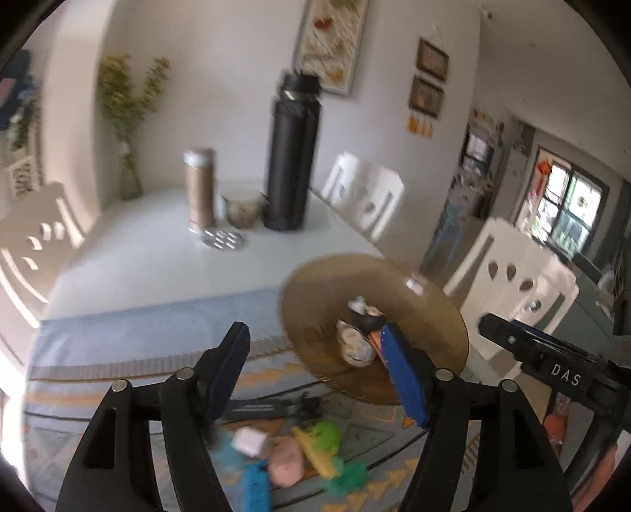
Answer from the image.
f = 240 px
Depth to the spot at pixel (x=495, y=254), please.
0.56 meters
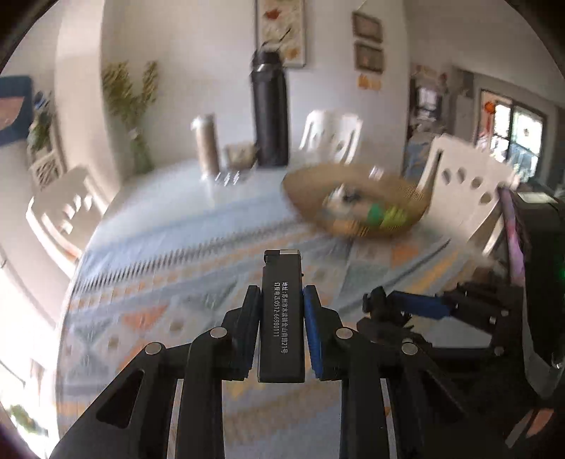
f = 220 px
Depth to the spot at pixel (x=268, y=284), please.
0.12 meters
